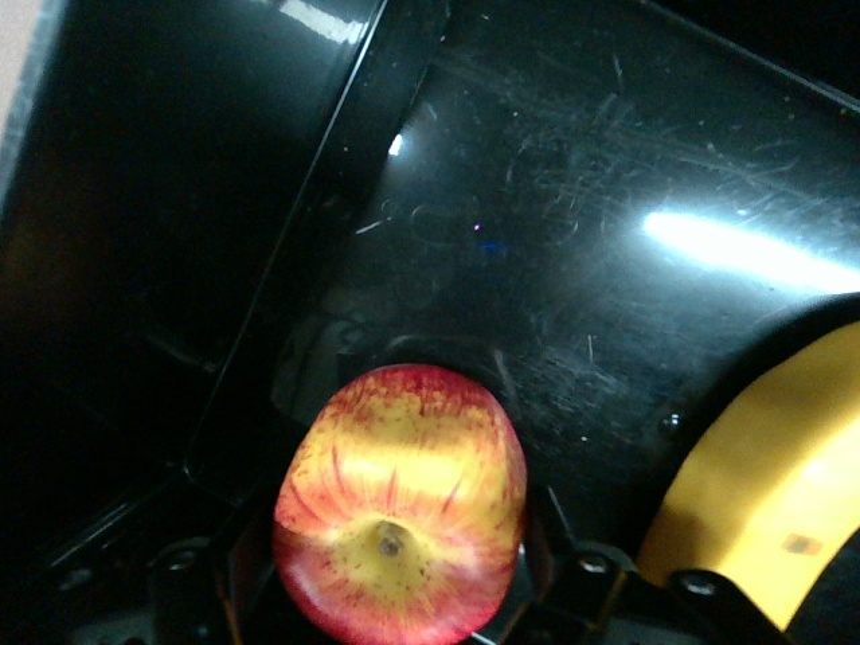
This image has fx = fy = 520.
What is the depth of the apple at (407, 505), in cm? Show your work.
True size ≈ 6.3 cm
Opposite edges: (278, 497), (523, 513)
Size in pixels = √((523 - 278)² + (513 - 497)²) = 246 px
Distance = focal length × true size / size in pixels = 520 × 6.3 / 246 = 13.3 cm
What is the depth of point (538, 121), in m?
0.163
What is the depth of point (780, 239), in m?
0.160
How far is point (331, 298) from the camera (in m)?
0.182
